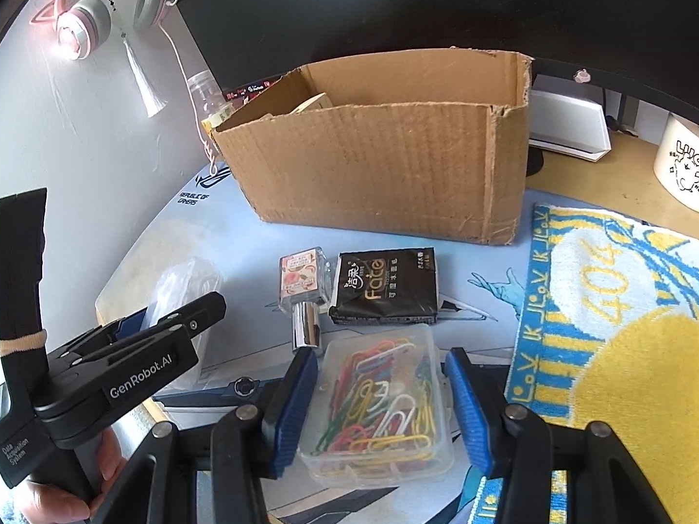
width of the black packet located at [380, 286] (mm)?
Around 61 mm across.
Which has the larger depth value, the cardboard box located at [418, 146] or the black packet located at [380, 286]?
The black packet.
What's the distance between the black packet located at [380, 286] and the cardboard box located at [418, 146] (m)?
Estimated: 0.083 m.
